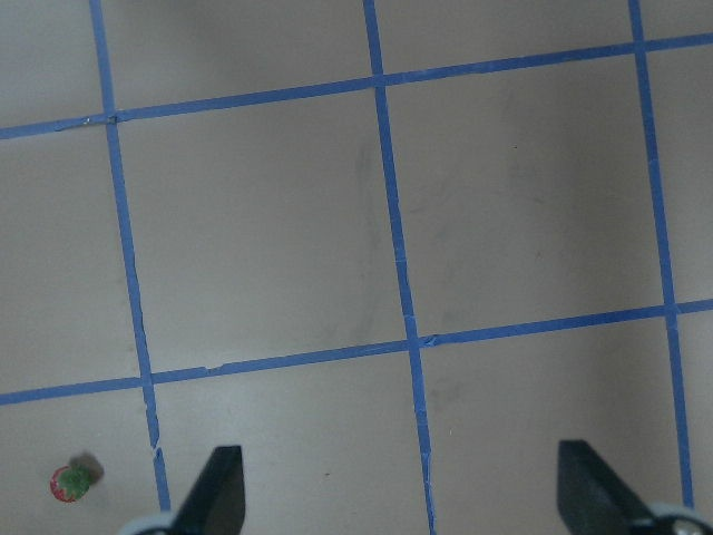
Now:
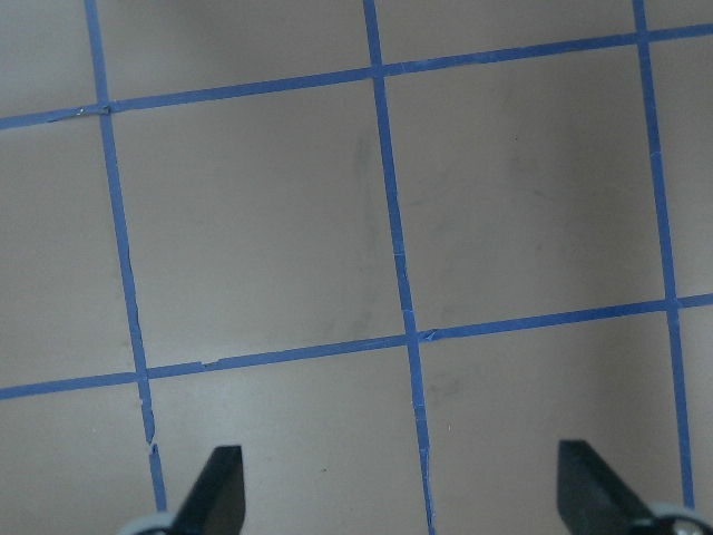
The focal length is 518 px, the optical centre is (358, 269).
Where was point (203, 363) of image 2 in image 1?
[207, 368]
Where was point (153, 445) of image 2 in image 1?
[157, 449]
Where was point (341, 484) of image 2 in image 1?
[343, 488]
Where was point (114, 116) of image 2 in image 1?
[120, 125]
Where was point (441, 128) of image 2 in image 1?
[442, 137]
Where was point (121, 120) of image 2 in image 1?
[127, 130]
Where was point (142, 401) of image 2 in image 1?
[146, 406]
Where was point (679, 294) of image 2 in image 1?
[677, 300]
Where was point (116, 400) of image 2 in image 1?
[121, 405]
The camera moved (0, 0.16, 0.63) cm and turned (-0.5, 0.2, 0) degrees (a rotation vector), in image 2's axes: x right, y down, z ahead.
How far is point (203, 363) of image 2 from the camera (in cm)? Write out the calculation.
In image 1: (207, 368)
Lens distortion: small
With the camera's turn undone = (207, 368) rotated by (0.5, -0.2, 0) degrees = (205, 363)
Shift in x = 205 − 203 = 2 px, too small to triangulate
Depth ≈ 46.4 cm
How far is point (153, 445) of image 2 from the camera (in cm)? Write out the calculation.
In image 1: (157, 449)
Lens distortion: small
With the camera's turn undone = (157, 449) rotated by (0.5, -0.2, 0) degrees = (156, 444)
Shift in x = 156 − 153 = 3 px, too small to triangulate
Depth ≈ 46.7 cm
